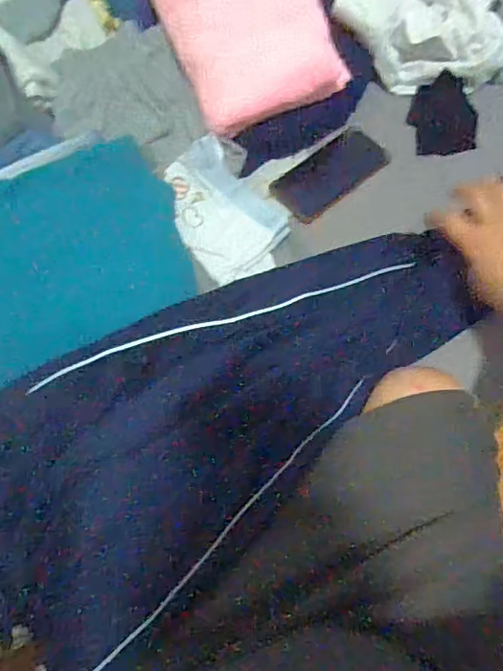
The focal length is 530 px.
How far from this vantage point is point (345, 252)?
0.638 m

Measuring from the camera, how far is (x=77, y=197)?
631mm

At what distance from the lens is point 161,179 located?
0.651 metres

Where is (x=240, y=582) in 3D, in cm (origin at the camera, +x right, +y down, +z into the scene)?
(-0.8, 20.7, 44.4)

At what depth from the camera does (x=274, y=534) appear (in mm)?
463

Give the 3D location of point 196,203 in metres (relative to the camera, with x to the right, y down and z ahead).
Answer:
(-0.065, -0.159, 0.656)

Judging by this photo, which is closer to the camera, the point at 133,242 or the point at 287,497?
the point at 287,497

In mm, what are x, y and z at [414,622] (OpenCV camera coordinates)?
(128, 225, 408)

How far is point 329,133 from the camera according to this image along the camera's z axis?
0.700 m

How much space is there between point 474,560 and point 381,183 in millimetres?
456

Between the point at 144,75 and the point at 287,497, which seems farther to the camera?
the point at 144,75

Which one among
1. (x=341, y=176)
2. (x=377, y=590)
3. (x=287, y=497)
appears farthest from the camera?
(x=341, y=176)

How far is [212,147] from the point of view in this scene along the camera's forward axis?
641 mm

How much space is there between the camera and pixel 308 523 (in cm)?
46.7

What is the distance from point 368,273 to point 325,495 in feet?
0.874

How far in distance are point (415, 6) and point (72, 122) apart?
0.466 m

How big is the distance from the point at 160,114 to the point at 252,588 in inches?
22.34

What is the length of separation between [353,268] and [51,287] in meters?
0.344

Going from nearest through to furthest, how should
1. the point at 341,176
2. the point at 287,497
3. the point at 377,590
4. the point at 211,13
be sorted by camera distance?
the point at 377,590 → the point at 287,497 → the point at 211,13 → the point at 341,176

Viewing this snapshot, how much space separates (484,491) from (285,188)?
1.394 feet

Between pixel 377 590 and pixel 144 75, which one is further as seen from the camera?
pixel 144 75

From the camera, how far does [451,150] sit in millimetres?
705

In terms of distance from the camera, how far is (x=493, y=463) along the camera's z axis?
0.449 meters
